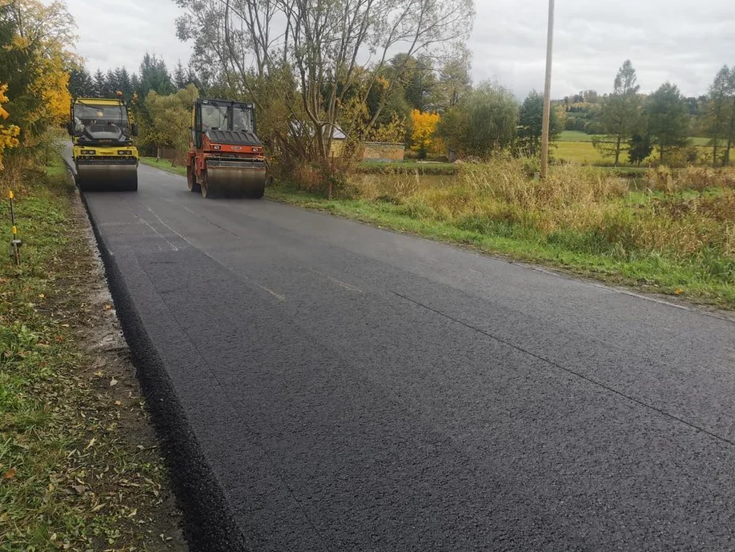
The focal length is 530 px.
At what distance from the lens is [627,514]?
2509 millimetres

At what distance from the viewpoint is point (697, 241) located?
28.8 ft

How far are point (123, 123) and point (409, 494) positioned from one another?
19786 millimetres

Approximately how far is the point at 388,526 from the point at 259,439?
41.0 inches

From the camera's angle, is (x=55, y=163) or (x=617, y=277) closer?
(x=617, y=277)

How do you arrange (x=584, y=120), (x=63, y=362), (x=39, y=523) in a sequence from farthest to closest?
1. (x=584, y=120)
2. (x=63, y=362)
3. (x=39, y=523)

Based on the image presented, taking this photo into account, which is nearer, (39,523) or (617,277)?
(39,523)

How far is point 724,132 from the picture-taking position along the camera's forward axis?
190 ft

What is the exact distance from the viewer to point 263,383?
153 inches

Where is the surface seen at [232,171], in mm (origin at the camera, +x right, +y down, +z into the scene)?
(-4461, -3442, 17600)

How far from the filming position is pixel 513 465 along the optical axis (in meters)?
2.89

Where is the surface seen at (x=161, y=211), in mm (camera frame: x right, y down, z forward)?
(-5407, -1702, 13956)

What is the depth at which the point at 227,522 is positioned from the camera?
8.08 feet

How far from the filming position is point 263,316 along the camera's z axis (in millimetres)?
5433

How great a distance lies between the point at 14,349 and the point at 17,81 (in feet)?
46.0

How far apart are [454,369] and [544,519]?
1739 millimetres

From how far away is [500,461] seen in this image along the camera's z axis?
2.92 meters

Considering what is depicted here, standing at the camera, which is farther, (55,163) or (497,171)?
(55,163)

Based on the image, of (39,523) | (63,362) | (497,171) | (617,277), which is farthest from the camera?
(497,171)

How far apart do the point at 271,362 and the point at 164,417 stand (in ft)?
3.34

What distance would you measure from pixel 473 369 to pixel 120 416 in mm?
2550

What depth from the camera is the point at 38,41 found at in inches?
622

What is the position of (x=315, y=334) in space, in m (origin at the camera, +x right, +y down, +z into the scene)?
(-0.48, 0.54, 4.93)
